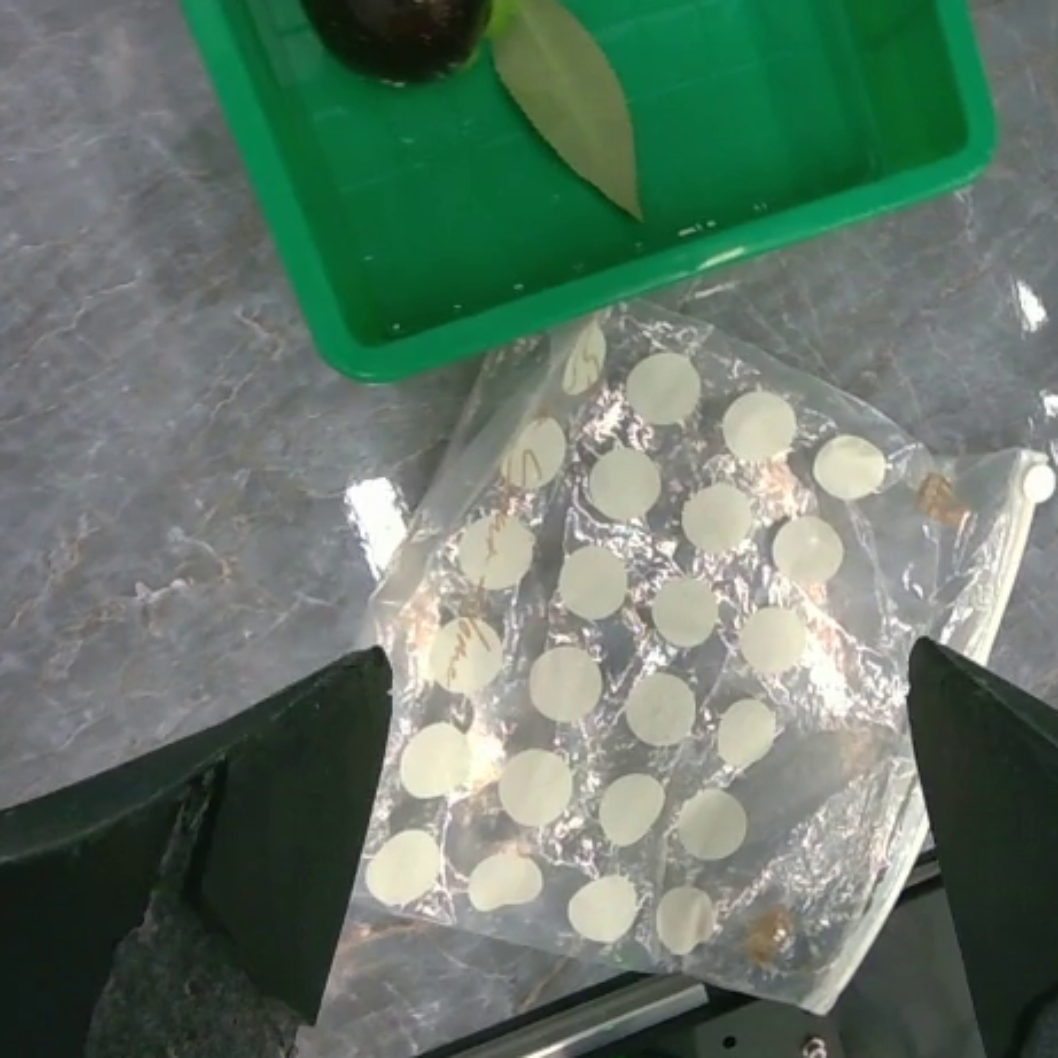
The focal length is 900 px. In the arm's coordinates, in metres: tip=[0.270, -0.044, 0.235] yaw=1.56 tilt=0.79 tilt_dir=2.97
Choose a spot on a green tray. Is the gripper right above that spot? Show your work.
Green tray: pixel (437, 235)
Where the gripper would land: (562, 547)
Error right in the picture ~ -0.046 m
Error up in the picture ~ 0.121 m
Picture right, in the arm's axes = (cos(yaw), sin(yaw)) = (cos(1.56), sin(1.56)) = (0.011, 1.000)
Picture up, in the arm's axes = (-sin(yaw), cos(yaw)) = (-1.000, 0.011)
Move = error right * picture right + error up * picture up = -0.046 * (0.011, 1.000) + 0.121 * (-1.000, 0.011) = (-0.122, -0.045) m
Target = tip + move = (0.270, -0.044) + (-0.122, -0.045) = (0.148, -0.089) m
Length of the move = sqrt((-0.122)**2 + (-0.045)**2) = 0.130 m
Lined up (within 0.02 m)? 0.130 >= 0.02, so no
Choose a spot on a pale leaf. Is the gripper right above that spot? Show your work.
Pale leaf: pixel (554, 67)
Where the gripper would land: (562, 547)
Error right in the picture ~ -0.001 m
Error up in the picture ~ 0.183 m
Picture right, in the arm's axes = (cos(yaw), sin(yaw)) = (cos(1.56), sin(1.56)) = (0.011, 1.000)
Picture up, in the arm's axes = (-sin(yaw), cos(yaw)) = (-1.000, 0.011)
Move = error right * picture right + error up * picture up = -0.001 * (0.011, 1.000) + 0.183 * (-1.000, 0.011) = (-0.183, 0.001) m
Target = tip + move = (0.270, -0.044) + (-0.183, 0.001) = (0.087, -0.043) m
Length of the move = sqrt((-0.183)**2 + 0.001**2) = 0.183 m
Lined up (within 0.02 m)? 0.183 >= 0.02, so no
